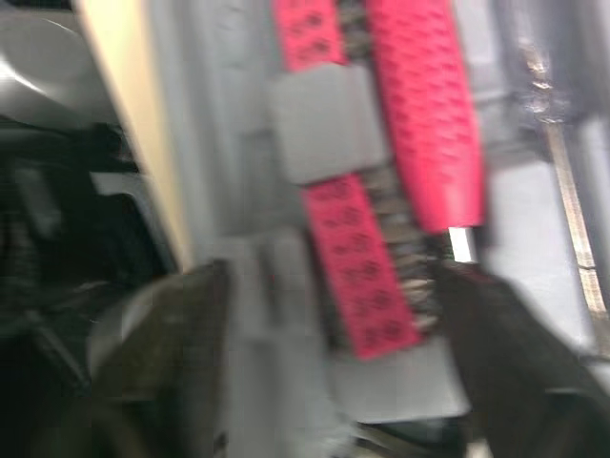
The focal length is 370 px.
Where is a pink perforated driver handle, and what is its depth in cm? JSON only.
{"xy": [416, 43], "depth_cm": 9.3}
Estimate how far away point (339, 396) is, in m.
0.110
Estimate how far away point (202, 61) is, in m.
0.120
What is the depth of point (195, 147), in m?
0.124
